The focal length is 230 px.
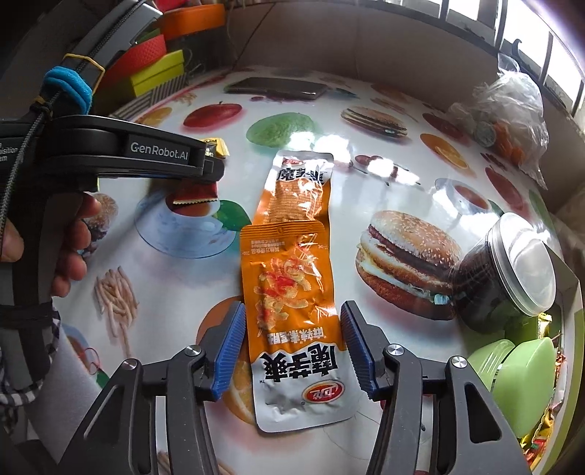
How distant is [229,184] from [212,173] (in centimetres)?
2.2

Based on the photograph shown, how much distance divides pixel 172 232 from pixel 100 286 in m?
0.078

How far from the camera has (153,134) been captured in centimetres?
7.5

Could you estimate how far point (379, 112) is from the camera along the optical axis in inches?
10.76

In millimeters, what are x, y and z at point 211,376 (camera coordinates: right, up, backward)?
(-28, -45, -66)

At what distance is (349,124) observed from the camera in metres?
0.243

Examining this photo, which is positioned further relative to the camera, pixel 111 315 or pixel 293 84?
pixel 293 84

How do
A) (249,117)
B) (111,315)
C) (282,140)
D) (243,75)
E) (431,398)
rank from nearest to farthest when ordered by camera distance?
(431,398), (111,315), (282,140), (249,117), (243,75)

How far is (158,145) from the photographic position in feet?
0.266

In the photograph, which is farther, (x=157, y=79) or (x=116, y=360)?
(x=157, y=79)

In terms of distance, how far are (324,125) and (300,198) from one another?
137mm

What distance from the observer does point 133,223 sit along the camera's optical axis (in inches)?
6.25

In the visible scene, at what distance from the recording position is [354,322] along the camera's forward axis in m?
0.096

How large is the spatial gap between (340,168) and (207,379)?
18.9cm

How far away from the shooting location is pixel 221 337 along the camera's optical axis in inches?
3.35

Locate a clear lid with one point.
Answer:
(505,270)

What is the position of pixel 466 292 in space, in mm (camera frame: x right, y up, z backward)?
(119, -30, -118)

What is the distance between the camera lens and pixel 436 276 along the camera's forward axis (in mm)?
137
